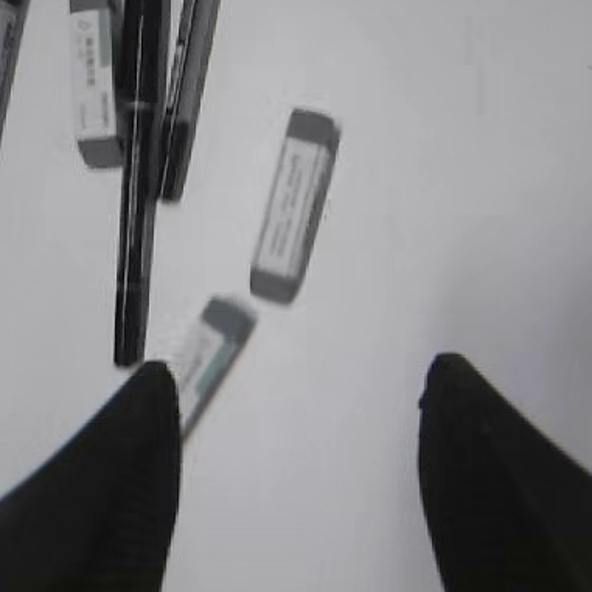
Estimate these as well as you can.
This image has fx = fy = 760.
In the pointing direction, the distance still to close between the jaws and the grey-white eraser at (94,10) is 17.5 centimeters.
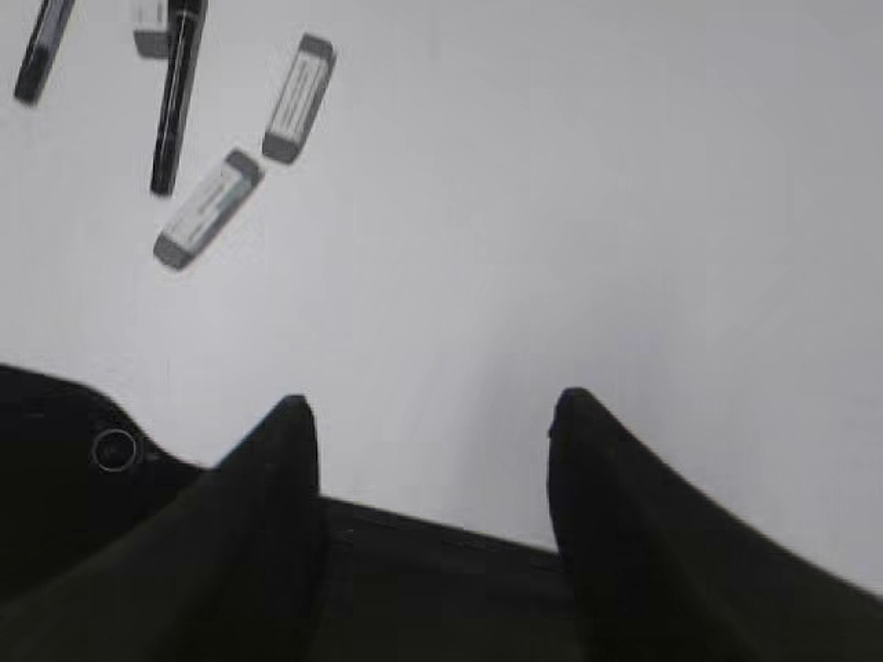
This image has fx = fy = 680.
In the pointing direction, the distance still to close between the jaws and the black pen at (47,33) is 23.4 centimeters.
